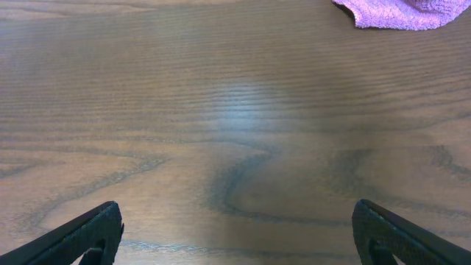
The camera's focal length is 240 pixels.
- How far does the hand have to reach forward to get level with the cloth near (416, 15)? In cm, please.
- 18.3 cm
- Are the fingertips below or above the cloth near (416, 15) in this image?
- below
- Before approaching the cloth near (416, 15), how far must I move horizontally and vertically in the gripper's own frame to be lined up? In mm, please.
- right 175 mm; up 79 mm
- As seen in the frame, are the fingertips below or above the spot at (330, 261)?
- above
